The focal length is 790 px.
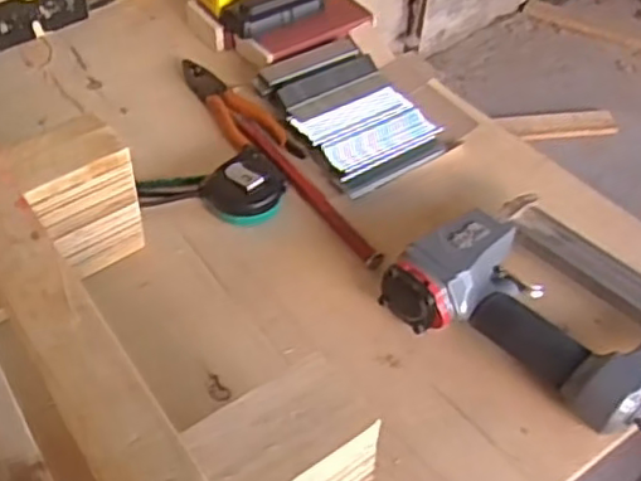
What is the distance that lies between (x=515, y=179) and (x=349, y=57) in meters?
0.221

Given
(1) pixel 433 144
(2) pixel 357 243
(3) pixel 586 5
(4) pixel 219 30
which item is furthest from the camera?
(3) pixel 586 5

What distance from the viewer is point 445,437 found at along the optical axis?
0.591 metres

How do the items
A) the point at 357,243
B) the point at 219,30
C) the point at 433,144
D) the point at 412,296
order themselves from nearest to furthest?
the point at 412,296 → the point at 357,243 → the point at 433,144 → the point at 219,30

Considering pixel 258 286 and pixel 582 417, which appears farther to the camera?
pixel 258 286

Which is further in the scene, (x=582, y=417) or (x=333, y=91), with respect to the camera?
(x=333, y=91)

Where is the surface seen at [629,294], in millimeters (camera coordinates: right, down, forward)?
(241, 43, 650)

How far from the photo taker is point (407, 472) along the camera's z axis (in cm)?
56.8

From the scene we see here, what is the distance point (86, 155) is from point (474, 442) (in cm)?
36.0

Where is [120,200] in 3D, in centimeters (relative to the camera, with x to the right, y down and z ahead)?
(-16.1, -3.2, 62.6)

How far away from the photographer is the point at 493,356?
63.4 cm

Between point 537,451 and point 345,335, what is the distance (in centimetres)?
16.3

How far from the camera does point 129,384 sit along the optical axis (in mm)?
433

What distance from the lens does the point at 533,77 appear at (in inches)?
71.83

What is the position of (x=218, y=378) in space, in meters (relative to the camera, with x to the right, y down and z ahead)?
(-0.079, 0.107, 0.604)

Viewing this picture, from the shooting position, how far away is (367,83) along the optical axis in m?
0.824

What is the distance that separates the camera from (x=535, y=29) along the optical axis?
189.0 cm

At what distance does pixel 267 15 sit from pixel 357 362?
0.411 m

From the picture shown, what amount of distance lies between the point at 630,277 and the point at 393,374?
207mm

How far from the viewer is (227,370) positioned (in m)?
0.609

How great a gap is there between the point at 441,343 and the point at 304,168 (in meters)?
0.218

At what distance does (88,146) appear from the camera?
596mm

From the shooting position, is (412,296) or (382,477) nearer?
(382,477)
